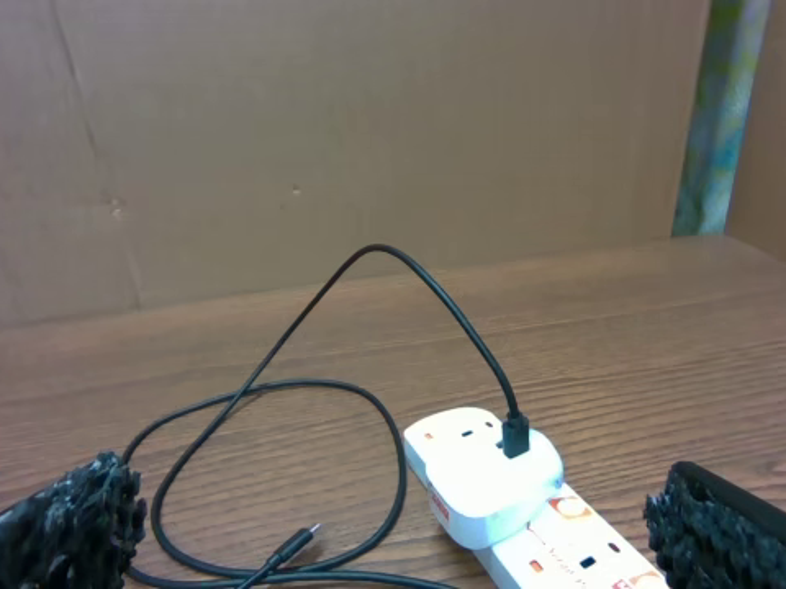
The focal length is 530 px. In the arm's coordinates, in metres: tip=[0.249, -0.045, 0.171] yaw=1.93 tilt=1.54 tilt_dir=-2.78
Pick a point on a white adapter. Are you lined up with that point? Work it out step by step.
White adapter: at (488, 490)
Where the gripper would land if lowered straight down: below the image
Gap right in the image ≈ 0.031 m
Gap up in the image ≈ 0.123 m
Image right, in the arm's axes = (cos(yaw), sin(yaw)) = (cos(1.93), sin(1.93)) = (-0.352, 0.936)
Image up, in the arm's axes = (-sin(yaw), cos(yaw)) = (-0.936, -0.352)
Move = gap right * image right + gap up * image up = 0.031 * (-0.352, 0.936) + 0.123 * (-0.936, -0.352) = (-0.126, -0.014) m
Goal = tip + move = (0.249, -0.045) + (-0.126, -0.014) = (0.123, -0.059) m
Length of the move = sqrt((-0.126)^2 + (-0.014)^2) = 0.127 m
Lined up (within 0.02 m)? 0.127 >= 0.02, so no
